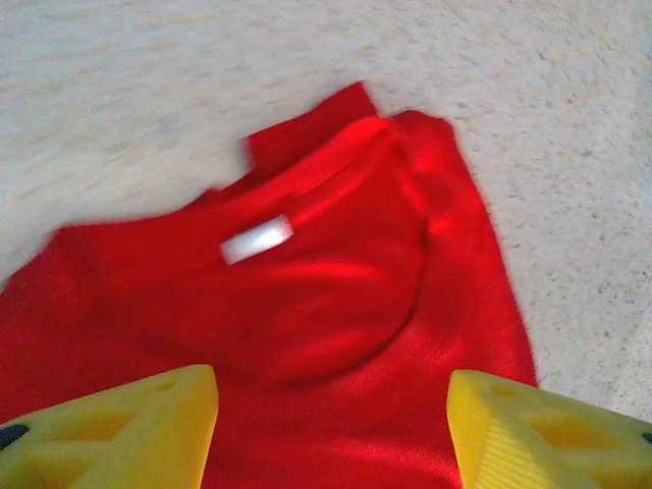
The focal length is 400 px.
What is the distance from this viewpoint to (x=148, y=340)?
0.167 metres

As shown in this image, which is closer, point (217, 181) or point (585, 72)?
point (217, 181)

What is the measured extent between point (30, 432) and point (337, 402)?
0.142m

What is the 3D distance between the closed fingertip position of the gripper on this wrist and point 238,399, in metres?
0.095

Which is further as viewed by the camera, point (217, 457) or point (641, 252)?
point (641, 252)

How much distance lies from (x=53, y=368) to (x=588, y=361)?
312 millimetres

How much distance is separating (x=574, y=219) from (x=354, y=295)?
180 mm

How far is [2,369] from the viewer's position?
0.487 feet

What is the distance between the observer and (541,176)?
0.261m

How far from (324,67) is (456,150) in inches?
3.30

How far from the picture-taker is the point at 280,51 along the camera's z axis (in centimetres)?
20.4

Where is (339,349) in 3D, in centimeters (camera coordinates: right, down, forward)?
(0.7, 5.0, 18.9)

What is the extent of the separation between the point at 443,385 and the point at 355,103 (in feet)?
0.498

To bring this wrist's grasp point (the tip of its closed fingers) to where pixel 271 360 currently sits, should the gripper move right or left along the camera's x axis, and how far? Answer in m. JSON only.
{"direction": "left", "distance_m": 0.026}

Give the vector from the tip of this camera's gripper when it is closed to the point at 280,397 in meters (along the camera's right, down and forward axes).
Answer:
(-0.022, 0.035, 0.086)

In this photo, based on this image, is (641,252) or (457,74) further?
(641,252)

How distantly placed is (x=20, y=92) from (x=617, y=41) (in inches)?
14.72

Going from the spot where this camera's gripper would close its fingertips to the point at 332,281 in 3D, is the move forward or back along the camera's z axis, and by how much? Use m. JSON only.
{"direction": "forward", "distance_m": 0.096}

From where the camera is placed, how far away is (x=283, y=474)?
0.569 ft

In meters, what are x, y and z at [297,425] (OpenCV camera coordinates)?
(-0.013, 0.082, 0.179)

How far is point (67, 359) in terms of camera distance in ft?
0.510

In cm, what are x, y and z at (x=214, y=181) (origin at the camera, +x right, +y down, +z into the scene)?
(-5.4, -3.0, 19.2)

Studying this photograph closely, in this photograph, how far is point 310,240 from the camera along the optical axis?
185 millimetres

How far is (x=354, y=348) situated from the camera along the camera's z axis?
0.191 metres

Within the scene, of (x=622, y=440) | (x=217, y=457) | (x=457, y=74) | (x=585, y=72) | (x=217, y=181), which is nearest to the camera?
(x=622, y=440)

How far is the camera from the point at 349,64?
0.712 ft

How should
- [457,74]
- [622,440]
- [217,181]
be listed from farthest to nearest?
1. [457,74]
2. [217,181]
3. [622,440]
